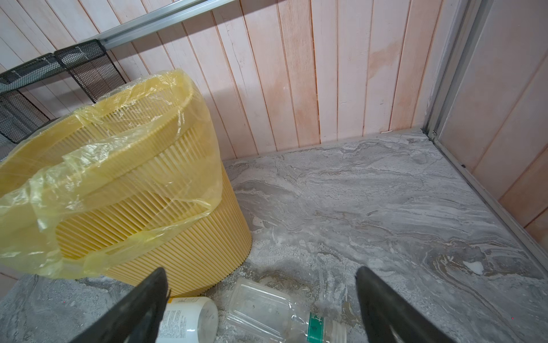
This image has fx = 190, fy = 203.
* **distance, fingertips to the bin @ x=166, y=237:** 0.178 metres
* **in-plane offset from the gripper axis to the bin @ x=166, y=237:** 0.117 metres to the left, then 0.082 metres down
